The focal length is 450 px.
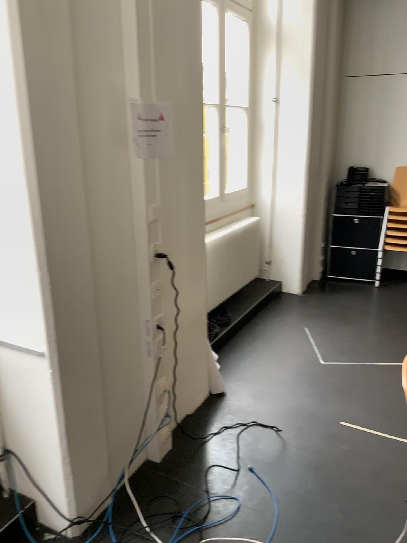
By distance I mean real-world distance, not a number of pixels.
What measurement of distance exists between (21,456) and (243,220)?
2.86 metres

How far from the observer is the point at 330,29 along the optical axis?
4727 millimetres

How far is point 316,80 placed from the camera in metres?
4.25

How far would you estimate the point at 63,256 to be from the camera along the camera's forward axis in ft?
5.35

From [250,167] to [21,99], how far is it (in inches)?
128

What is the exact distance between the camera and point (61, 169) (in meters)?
1.57

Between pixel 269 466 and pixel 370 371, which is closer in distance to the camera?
pixel 269 466

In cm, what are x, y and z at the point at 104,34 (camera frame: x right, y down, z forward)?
(-37, -86, 169)

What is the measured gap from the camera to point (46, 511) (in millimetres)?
1889

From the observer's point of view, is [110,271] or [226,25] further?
[226,25]

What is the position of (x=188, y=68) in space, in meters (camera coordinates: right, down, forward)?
(-0.07, -0.97, 2.24)

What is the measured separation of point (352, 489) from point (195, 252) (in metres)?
1.41

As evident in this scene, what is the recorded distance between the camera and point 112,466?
82.4 inches

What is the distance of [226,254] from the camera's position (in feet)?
12.8

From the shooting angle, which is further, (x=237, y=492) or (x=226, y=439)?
(x=226, y=439)

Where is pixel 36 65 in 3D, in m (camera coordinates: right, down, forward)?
(-0.52, -0.62, 1.41)

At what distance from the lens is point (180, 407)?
2662 millimetres

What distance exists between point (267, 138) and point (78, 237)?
305 centimetres

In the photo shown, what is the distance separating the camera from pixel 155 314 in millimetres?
2264

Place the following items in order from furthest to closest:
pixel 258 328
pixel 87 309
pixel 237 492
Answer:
pixel 258 328
pixel 237 492
pixel 87 309

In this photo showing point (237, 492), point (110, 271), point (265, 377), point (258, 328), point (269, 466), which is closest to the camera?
point (110, 271)

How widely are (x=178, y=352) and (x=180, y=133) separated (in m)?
1.19

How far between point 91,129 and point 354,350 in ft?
8.57
